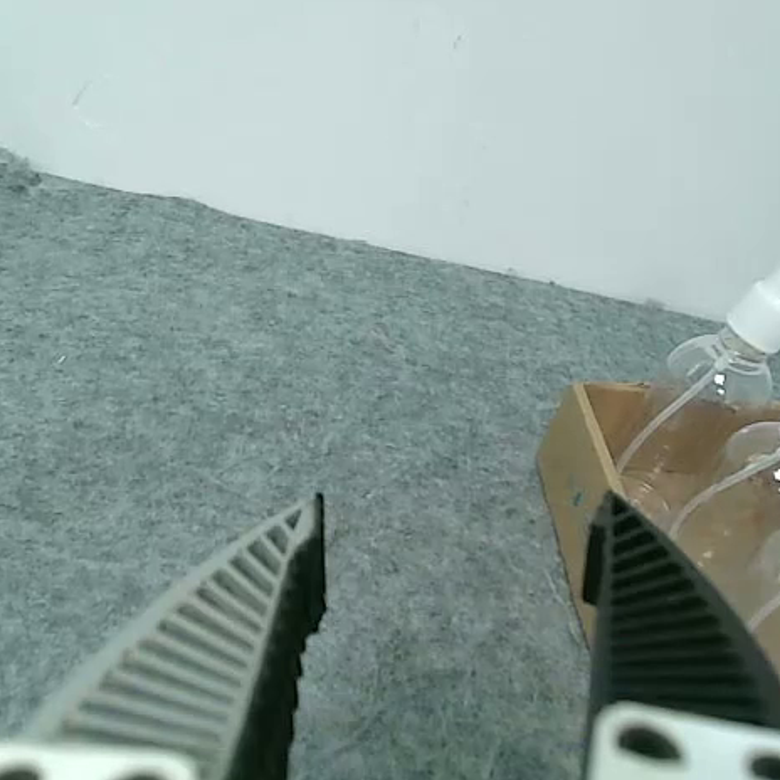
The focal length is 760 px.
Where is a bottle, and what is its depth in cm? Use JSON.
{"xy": [715, 375], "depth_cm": 32.7}
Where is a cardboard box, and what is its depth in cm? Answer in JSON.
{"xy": [589, 432], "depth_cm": 33.8}
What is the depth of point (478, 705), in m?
0.281
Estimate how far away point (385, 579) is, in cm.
31.6
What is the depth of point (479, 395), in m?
0.408
